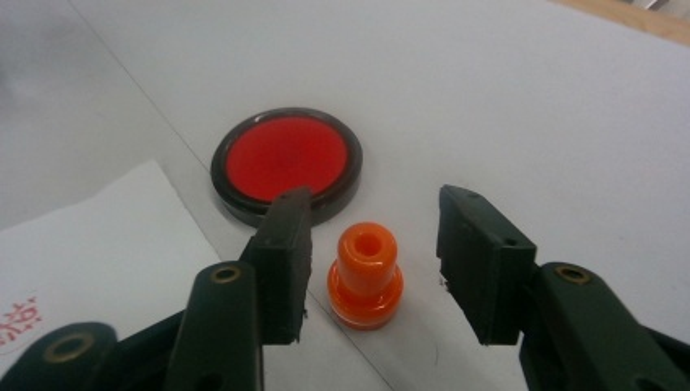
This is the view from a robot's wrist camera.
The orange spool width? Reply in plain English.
25 mm, roughly.

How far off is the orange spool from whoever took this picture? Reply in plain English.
About 104 mm.

